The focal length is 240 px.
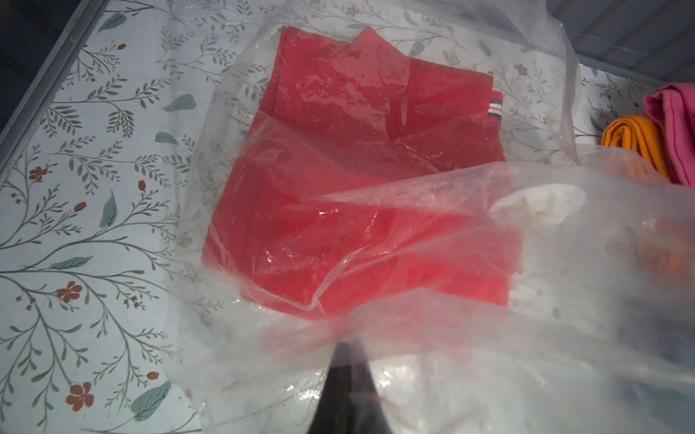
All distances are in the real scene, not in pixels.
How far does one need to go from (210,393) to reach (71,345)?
0.12 m

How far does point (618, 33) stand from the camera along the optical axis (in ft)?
1.14

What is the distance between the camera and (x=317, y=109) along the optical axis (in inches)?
9.03

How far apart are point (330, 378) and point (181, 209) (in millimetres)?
220

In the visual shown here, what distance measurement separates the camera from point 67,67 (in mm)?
244

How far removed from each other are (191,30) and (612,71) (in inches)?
22.79

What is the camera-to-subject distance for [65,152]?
224 mm

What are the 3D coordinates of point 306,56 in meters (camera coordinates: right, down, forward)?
(-0.042, -0.156, 0.252)

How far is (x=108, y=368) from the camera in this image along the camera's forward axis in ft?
0.63

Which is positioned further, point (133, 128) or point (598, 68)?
point (598, 68)

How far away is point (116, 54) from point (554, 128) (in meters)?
0.52

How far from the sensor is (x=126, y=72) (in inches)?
9.84

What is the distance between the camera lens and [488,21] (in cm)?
34.3

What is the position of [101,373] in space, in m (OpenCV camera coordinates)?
(-0.193, 0.115, 0.190)

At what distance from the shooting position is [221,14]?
282 millimetres

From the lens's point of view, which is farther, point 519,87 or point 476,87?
point 519,87

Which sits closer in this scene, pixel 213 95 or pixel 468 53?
pixel 213 95
